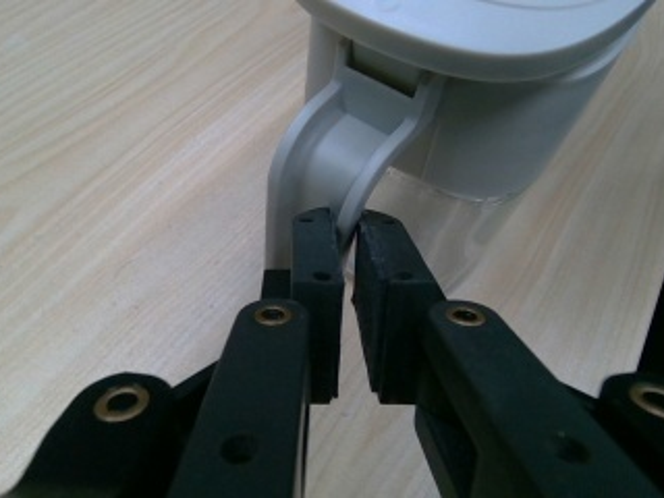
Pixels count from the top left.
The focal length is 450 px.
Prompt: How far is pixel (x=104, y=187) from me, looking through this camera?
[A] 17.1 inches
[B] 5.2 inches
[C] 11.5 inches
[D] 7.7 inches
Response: D

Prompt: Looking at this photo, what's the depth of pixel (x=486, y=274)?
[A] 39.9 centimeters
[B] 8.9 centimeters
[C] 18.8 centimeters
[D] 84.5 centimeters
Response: C

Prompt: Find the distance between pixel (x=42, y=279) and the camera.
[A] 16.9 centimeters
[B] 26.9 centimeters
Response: A

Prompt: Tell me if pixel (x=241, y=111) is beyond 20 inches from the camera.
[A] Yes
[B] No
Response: B

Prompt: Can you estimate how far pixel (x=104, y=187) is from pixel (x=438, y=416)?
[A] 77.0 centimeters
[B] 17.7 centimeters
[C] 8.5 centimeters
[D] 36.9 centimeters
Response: B

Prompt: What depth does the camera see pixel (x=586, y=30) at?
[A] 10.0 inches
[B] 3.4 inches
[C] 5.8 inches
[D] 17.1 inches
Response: B

